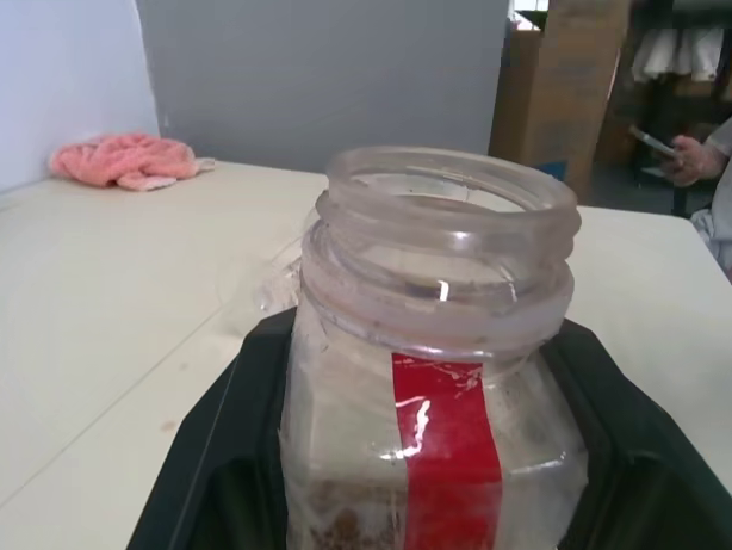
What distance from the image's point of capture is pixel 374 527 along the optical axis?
61 mm

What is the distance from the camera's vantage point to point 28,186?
0.62 metres

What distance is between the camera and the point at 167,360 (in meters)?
0.31

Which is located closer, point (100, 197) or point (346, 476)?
point (346, 476)

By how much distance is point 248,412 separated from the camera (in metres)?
0.06

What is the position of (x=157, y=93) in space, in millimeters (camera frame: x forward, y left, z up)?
(803, 354, 309)

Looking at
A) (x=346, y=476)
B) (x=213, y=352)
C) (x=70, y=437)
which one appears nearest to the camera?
(x=346, y=476)

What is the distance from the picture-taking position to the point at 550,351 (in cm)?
7.2

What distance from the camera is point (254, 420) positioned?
0.205ft

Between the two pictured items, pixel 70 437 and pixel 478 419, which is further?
pixel 70 437

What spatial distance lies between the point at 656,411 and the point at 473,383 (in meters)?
0.03

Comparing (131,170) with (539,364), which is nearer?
(539,364)

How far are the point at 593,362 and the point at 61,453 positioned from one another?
26.7 cm

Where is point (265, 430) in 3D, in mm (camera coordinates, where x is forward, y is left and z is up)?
(62, 13, -20)

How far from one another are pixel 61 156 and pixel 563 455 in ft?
2.43

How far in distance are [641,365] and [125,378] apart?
12.99 inches

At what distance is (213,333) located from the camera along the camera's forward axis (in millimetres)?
334

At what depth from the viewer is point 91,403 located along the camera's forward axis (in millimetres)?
273

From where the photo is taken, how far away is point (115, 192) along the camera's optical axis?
0.61 metres

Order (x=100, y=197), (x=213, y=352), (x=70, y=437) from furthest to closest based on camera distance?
(x=100, y=197), (x=213, y=352), (x=70, y=437)

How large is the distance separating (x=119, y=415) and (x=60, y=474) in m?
0.04

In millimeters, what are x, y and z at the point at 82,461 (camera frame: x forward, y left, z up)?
(237, 143, -94)

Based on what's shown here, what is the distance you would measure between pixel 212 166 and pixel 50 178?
219 millimetres
